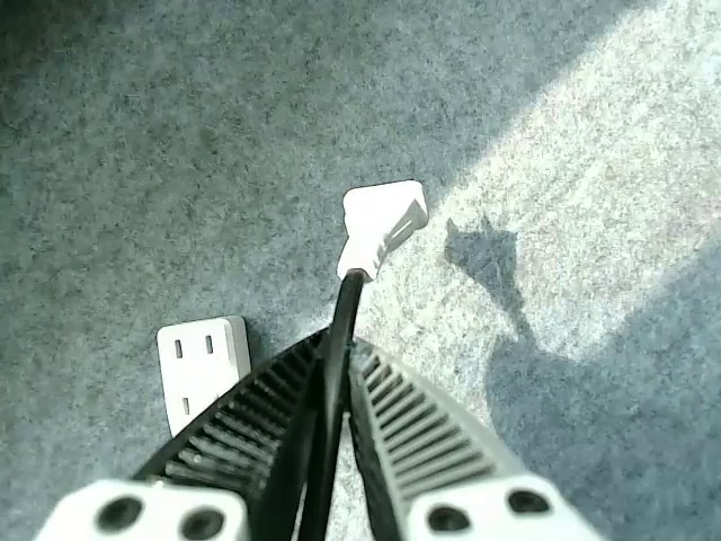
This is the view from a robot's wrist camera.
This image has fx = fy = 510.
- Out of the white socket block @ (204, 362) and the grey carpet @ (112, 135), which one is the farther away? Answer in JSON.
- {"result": "grey carpet"}
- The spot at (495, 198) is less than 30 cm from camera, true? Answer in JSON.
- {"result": true}
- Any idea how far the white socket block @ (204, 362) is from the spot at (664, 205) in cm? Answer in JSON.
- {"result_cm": 18.9}
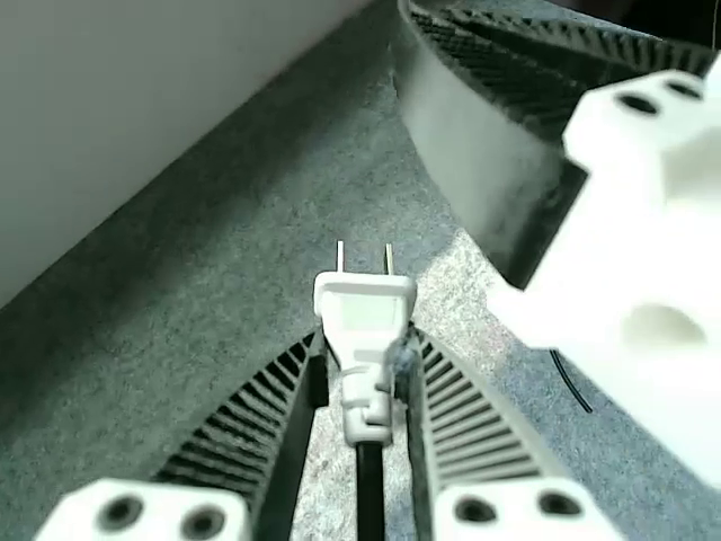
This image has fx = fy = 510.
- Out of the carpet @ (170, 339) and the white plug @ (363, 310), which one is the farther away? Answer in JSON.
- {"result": "carpet"}
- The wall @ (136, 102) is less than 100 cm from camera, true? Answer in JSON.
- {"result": true}
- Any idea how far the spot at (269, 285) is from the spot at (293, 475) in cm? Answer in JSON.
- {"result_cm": 32.5}
